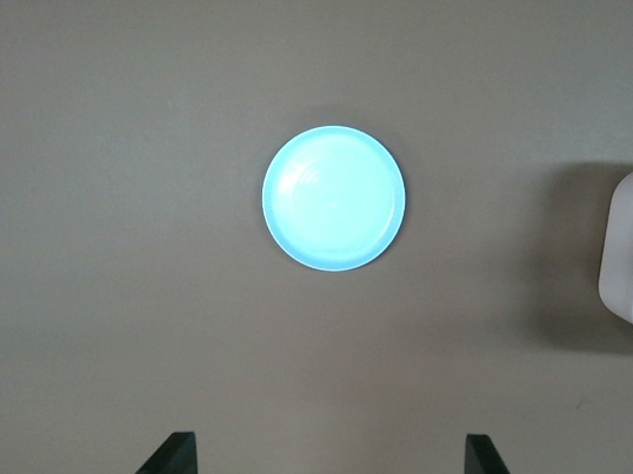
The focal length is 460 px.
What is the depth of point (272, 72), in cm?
58.4
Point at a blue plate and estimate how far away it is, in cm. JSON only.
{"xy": [333, 200], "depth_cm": 60.3}
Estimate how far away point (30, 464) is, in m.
0.695
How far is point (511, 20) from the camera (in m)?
0.566
